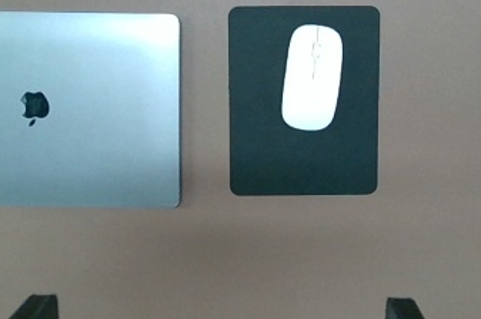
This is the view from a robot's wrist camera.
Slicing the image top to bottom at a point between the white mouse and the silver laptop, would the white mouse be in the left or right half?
right
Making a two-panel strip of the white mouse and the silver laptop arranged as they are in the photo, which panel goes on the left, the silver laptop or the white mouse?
the silver laptop
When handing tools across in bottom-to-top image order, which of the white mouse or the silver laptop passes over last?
the white mouse
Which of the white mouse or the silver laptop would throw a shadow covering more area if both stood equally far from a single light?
the silver laptop
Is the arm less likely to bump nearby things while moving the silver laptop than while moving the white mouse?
no
